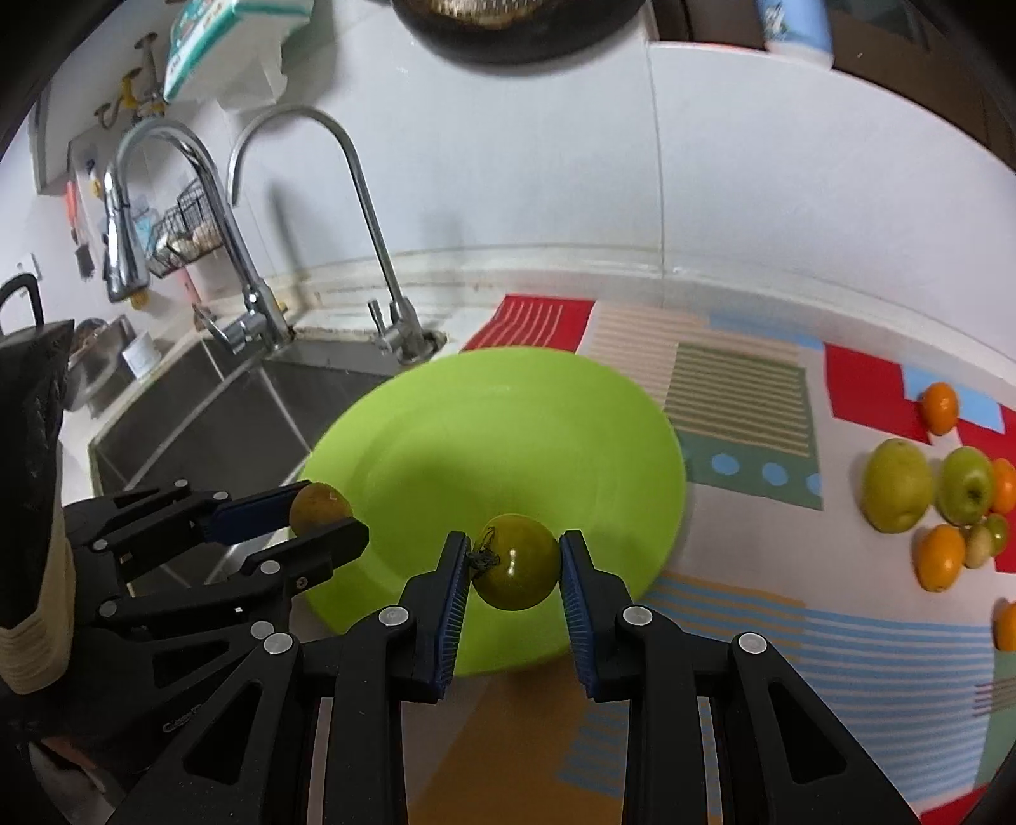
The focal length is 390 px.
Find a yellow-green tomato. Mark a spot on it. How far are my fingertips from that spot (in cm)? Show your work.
Where the fingertips would meet: at (516, 544), depth ≈ 12.9 cm
Yellow-green tomato: at (517, 562), depth ≈ 10.5 cm
Ahead = object depth - fingertip depth = 10.5 - 12.9 = -2.4 cm
Right of the fingertips ≈ 0.0 cm
Down from the fingertips ≈ -0.2 cm
Distance = √(ahead² + right² + down²) = √((-2.4)² + 0.0² + (-0.2)²) = 2.4 cm
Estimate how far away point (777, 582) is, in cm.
14.4
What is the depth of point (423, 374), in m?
0.278
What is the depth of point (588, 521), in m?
0.183
